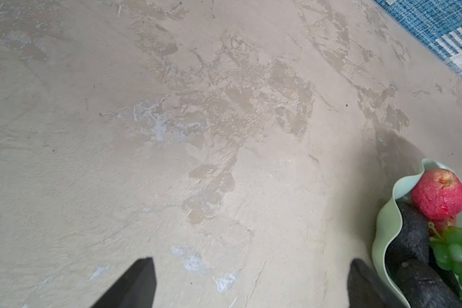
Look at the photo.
### The gripper must shift which way to line up with the fruit bowl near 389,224, left or right?
Right.

### Do the fingers need to come up or go down in the wrist cam's view to aim at the avocado near 435,303?
Down.

### How far must I push the gripper forward so the fingertips line up with the avocado near 435,303? I need it in millimetres. A rough figure will do. Say it as you would aloud.
Ninety-five millimetres.

### Is the avocado near 435,303 positioned to the left or right of the gripper in this frame?
Right.

